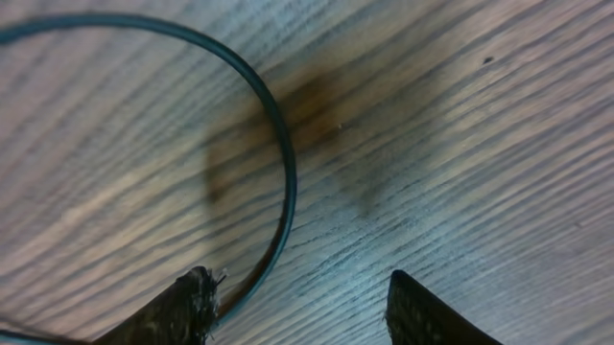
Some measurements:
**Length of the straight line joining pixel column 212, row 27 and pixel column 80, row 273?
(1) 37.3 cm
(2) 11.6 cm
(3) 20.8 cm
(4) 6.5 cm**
2

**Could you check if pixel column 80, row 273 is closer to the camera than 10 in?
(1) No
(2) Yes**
2

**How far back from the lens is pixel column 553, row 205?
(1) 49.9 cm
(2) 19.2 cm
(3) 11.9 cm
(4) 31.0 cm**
3

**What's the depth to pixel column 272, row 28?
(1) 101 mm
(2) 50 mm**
1

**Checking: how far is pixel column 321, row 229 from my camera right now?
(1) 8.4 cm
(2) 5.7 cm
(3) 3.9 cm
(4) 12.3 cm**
4

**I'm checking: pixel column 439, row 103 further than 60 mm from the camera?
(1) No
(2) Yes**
2

